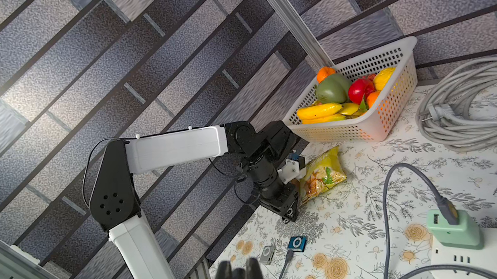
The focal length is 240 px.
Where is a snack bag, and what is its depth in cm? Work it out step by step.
Position in the image: (323, 169)
Edge pixels: (311, 161), (327, 189)
Size in pixels = √((327 - 311)² + (189 - 161)²) = 32 px
Real size ≈ 8.3 cm
Depth = focal length × real size / size in pixels = 240 × 8.3 / 32 = 62.3 cm
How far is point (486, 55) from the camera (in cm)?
48.5
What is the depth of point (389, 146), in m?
0.537
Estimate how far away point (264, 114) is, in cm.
81.8
